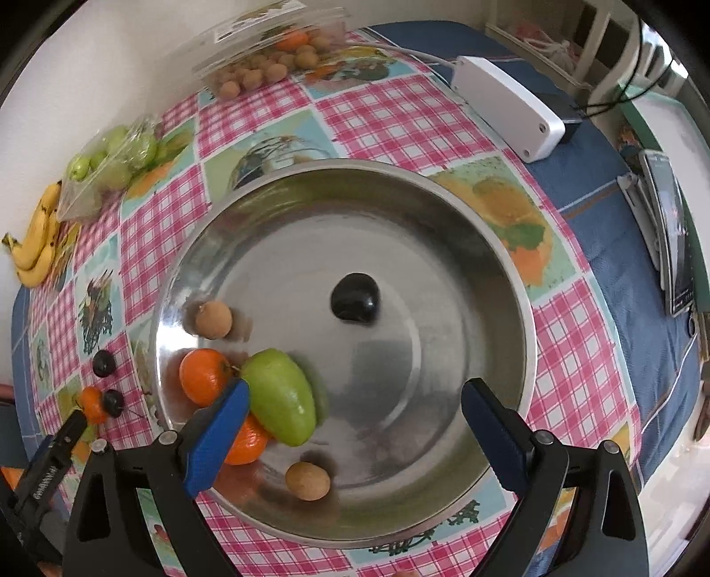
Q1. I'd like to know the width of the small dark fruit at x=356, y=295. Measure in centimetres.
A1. It's about 2.6 centimetres across.

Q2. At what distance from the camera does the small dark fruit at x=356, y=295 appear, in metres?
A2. The camera is 0.142 metres from the small dark fruit at x=356, y=295.

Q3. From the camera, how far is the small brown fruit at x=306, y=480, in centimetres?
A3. About 12.7 centimetres from the camera.

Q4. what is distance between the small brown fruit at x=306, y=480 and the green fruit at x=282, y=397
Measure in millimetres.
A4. About 52 millimetres, straight-line.

